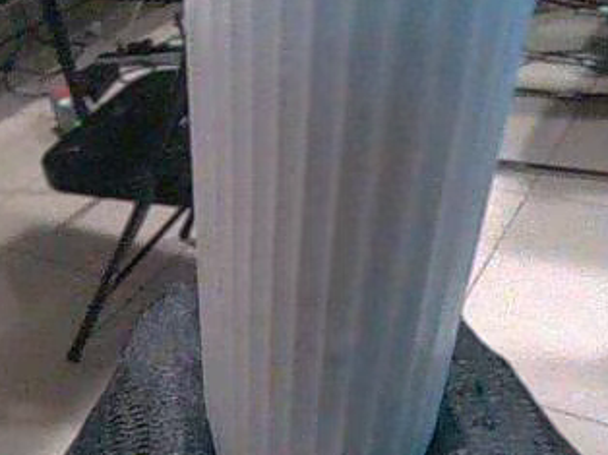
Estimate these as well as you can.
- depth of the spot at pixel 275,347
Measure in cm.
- About 5.9 centimetres.
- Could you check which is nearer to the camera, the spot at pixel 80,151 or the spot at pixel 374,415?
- The spot at pixel 374,415.
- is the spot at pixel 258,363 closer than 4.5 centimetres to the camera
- No.
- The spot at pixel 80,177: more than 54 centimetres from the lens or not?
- Yes.
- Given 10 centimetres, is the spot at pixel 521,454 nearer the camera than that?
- Yes.
